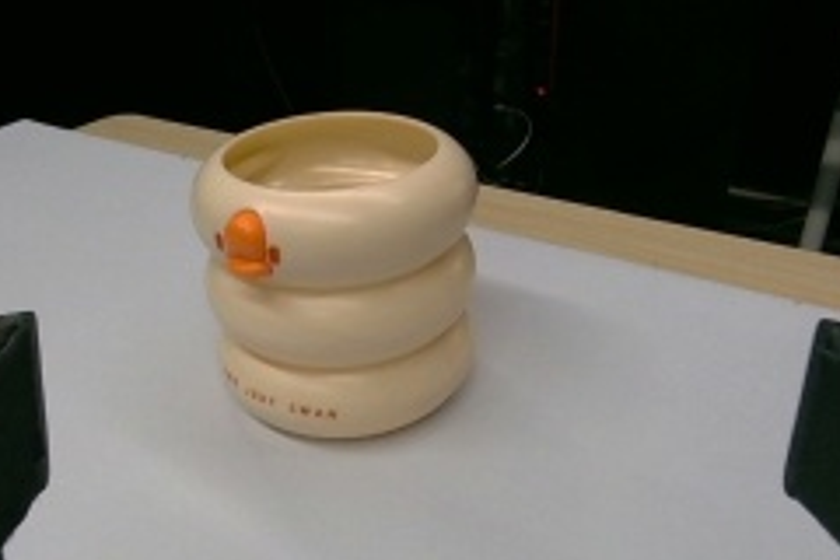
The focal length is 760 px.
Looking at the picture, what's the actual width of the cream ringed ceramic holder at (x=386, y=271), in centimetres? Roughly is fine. Roughly 10cm.
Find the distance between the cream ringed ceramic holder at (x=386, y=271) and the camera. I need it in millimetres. Looks like 247mm.
